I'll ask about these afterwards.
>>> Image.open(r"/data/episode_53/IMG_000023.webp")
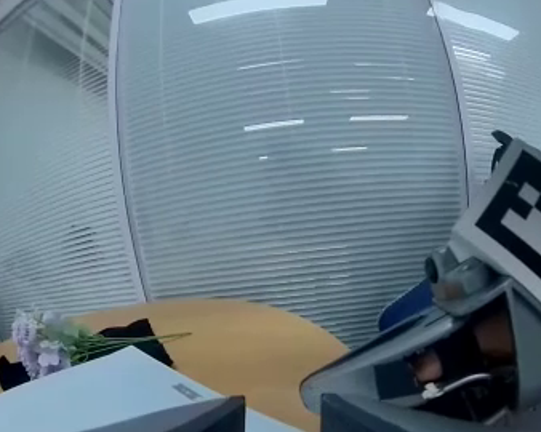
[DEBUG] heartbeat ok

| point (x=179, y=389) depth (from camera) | 17.1 cm. |
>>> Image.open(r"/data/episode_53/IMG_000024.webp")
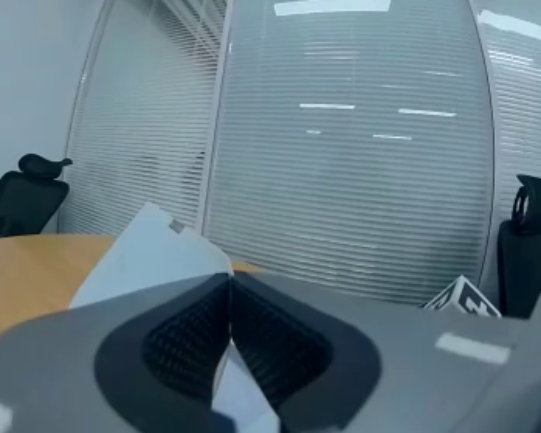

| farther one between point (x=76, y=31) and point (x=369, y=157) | Point (x=76, y=31). |
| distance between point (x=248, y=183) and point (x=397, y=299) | 69.3 cm. |
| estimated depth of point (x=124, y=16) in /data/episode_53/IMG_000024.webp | 94.9 cm. |
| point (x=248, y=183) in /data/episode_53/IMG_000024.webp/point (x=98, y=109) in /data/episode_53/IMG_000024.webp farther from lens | Point (x=98, y=109) in /data/episode_53/IMG_000024.webp. |
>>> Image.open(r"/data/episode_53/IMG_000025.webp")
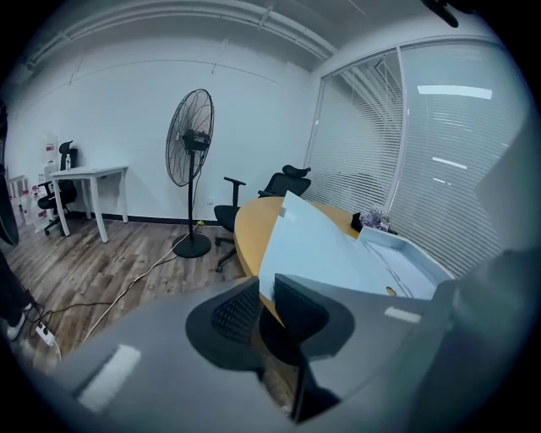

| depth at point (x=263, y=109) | 130.8 cm. |
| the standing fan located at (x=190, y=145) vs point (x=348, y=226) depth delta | 34.4 cm. |
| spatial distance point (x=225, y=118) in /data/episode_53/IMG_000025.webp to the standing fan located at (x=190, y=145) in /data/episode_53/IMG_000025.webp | 68.9 cm. |
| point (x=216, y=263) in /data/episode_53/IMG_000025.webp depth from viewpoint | 107.0 cm. |
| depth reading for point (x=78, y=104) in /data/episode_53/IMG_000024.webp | 108.0 cm. |
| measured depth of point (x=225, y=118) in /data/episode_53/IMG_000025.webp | 123.3 cm. |
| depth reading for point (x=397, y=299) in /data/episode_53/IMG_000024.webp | 81.7 cm. |
